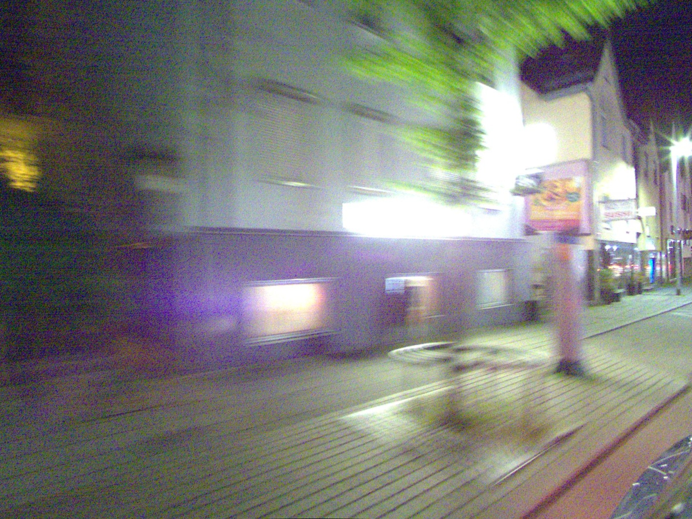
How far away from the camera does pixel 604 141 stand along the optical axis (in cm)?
1679

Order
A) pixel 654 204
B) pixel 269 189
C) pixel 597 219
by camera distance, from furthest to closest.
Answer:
pixel 654 204 > pixel 597 219 > pixel 269 189

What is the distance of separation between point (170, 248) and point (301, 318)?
232 cm

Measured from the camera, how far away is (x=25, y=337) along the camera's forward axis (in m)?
5.27

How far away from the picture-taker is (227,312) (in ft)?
18.3

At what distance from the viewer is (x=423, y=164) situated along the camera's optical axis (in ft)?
12.8

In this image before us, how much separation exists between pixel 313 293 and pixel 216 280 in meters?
1.76

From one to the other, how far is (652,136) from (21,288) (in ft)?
99.1

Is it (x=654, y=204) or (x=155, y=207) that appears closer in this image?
(x=155, y=207)

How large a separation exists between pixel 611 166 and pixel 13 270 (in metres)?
19.2

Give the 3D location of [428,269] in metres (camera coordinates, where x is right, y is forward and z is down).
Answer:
(1.60, 8.48, 0.19)

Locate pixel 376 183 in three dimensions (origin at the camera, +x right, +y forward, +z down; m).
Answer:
(0.55, 7.73, -1.31)

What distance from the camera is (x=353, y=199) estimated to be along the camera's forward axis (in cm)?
737

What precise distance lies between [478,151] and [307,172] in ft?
11.1

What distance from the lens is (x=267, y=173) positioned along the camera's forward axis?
20.3 feet

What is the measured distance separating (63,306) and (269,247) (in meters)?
2.59

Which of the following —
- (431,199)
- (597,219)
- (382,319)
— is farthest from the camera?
(597,219)

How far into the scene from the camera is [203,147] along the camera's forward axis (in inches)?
218

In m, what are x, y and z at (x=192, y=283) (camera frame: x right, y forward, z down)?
(-1.95, 5.32, 0.29)

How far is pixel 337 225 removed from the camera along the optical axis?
7138 mm

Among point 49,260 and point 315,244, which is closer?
point 49,260

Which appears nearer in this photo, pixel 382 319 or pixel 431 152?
pixel 431 152

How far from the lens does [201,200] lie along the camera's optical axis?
5515 millimetres
